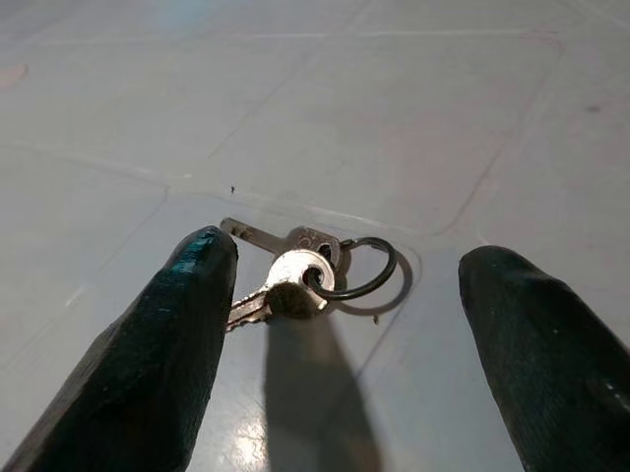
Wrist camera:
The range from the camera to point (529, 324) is 7 cm.
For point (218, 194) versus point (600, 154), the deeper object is point (218, 194).
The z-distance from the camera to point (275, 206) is 15 cm.
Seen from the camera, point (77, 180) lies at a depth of 19 cm.
